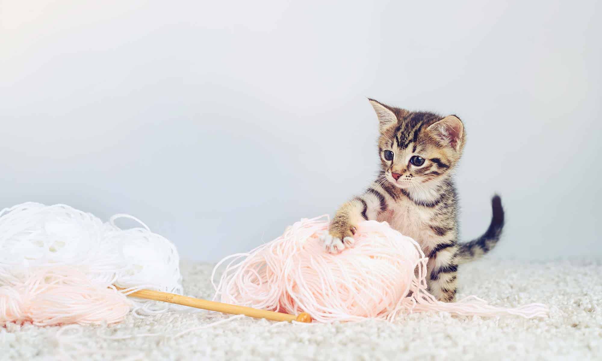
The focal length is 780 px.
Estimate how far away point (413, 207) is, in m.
0.740
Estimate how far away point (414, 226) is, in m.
0.742
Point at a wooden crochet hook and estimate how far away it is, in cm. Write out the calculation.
Pixel: (218, 305)
Opposite edges: (115, 285), (310, 320)
Apparent span = √((310 - 115)² + (320 - 285)²) = 198 px
Actual span ≈ 16.9 cm
Distance = focal length · actual span / apparent span = 780 · 16.9 / 198 = 66.6 cm
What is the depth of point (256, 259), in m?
0.718
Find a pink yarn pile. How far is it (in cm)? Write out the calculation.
Pixel: (342, 278)
Opposite edges: (216, 266), (546, 307)
Apparent span = √((546 - 216)² + (307 - 266)²) = 333 px
Actual span ≈ 29.1 cm
Distance = focal length · actual span / apparent span = 780 · 29.1 / 333 = 68.2 cm
